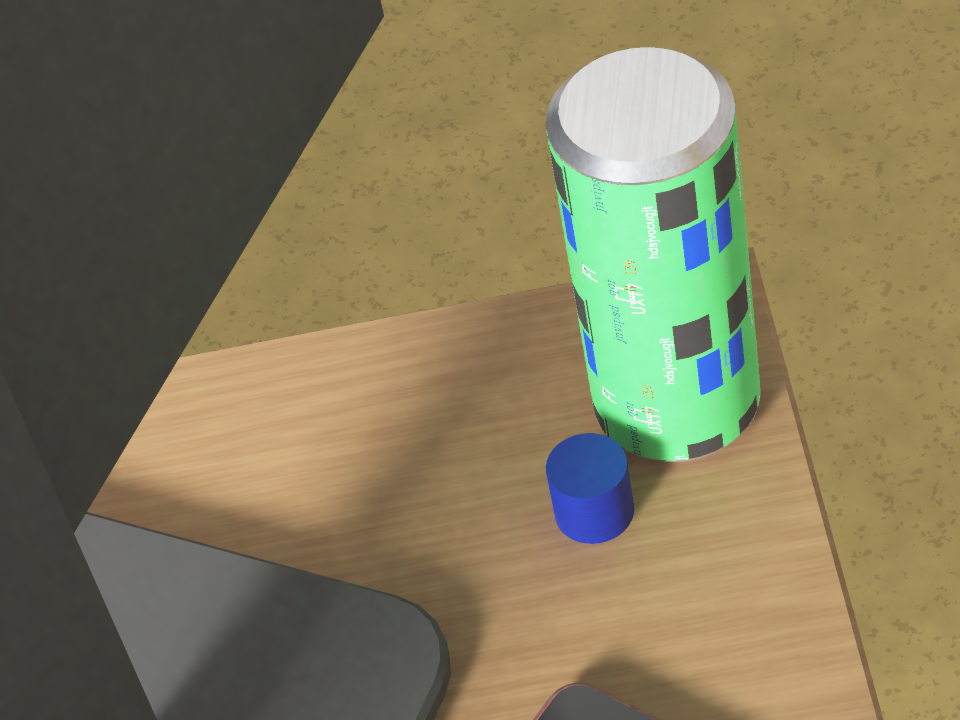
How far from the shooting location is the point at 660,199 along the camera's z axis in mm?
701

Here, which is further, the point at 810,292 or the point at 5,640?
the point at 810,292

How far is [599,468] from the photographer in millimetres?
769

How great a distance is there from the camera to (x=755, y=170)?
2.124m

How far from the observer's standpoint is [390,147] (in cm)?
220.1

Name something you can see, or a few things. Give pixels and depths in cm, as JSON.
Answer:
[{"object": "cylinder", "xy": [590, 488], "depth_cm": 76.5}]

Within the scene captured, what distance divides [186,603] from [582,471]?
12.7 centimetres

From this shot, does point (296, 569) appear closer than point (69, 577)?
No

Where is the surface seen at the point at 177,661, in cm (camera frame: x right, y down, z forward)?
(-9.0, 9.0, 76.2)

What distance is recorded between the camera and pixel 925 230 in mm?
2055

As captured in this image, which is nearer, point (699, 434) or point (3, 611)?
point (3, 611)

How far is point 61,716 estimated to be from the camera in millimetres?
648

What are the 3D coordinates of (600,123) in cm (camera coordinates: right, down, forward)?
(3.3, -6.6, 70.6)

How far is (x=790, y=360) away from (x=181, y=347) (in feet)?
4.284

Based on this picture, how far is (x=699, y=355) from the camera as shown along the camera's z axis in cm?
75.4

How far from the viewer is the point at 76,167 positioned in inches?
25.56

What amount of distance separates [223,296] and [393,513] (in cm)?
133.5

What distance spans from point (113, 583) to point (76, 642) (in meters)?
0.137
